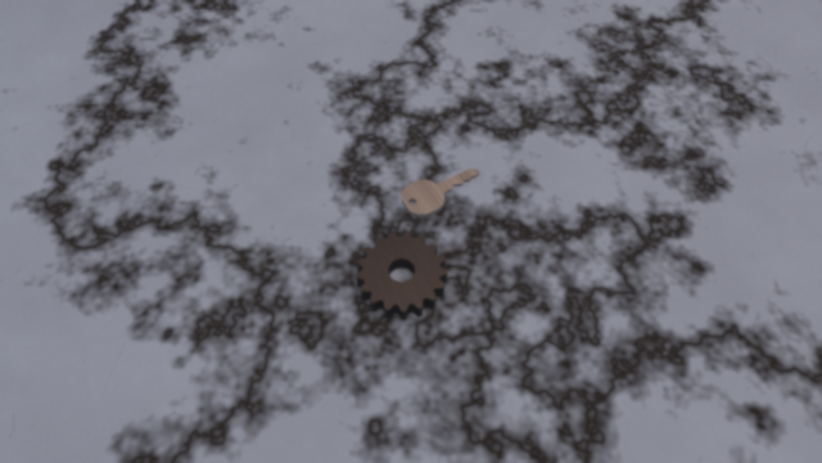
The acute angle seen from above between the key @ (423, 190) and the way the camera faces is 58°.
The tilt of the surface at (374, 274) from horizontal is 0°.
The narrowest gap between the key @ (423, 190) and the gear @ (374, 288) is 1.6 cm.
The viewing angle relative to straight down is 33°.
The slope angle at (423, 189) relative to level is 0°.
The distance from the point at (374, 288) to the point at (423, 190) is 6.5 cm.
